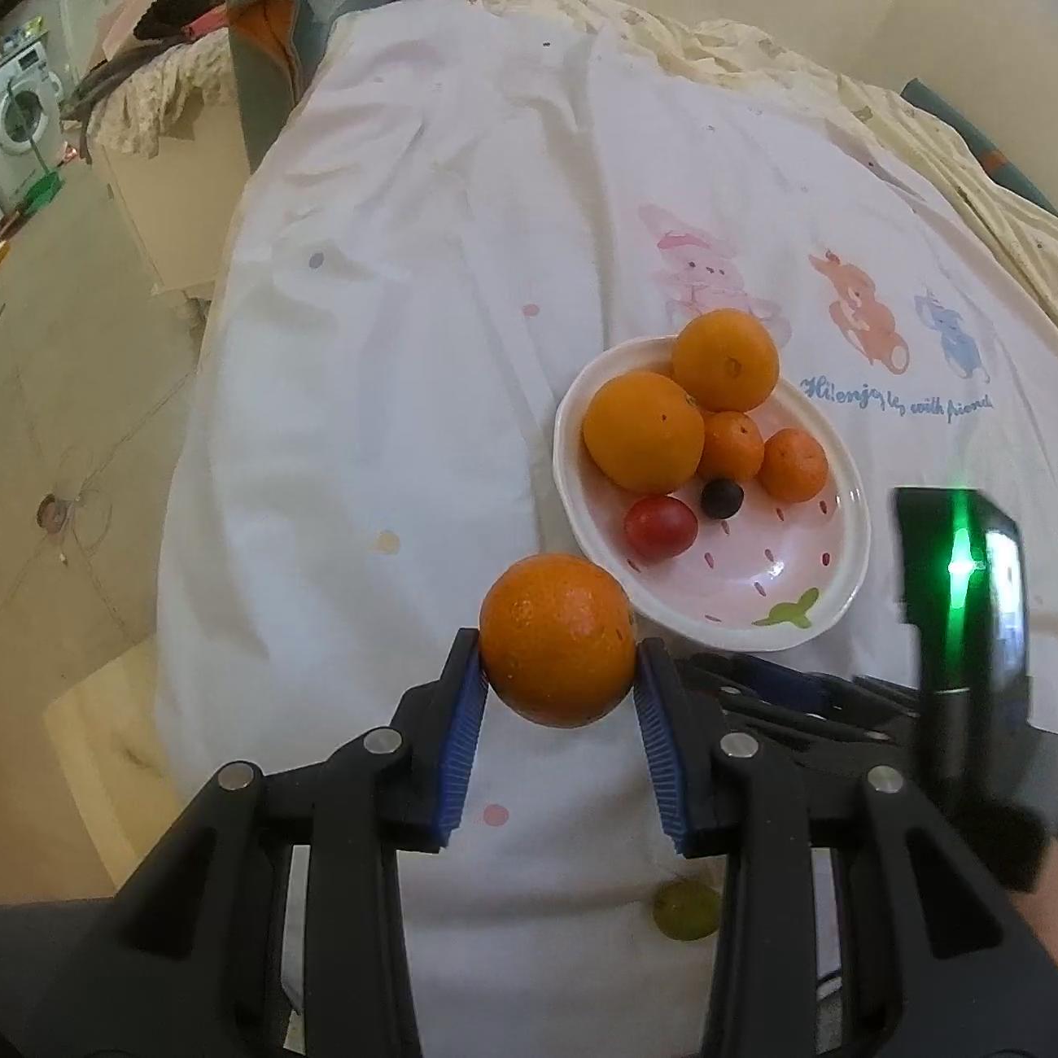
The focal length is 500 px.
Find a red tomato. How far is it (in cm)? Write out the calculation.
Position in the image: (662, 526)
Endpoints: (626, 537), (695, 515)
Apparent span = √((695 − 626)² + (537 − 515)²) = 72 px
Real span ≈ 3.7 cm
Distance = focal length × real span ÷ apparent span = 500 × 3.7 ÷ 72 = 25.7 cm
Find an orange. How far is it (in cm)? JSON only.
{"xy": [557, 648], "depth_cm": 10.4}
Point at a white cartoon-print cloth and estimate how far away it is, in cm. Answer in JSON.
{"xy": [485, 200], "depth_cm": 31.5}
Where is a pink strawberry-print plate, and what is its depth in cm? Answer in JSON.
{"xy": [766, 578], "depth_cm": 26.8}
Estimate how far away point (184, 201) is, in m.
0.49
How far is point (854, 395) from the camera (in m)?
0.33
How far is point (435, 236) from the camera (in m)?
0.28
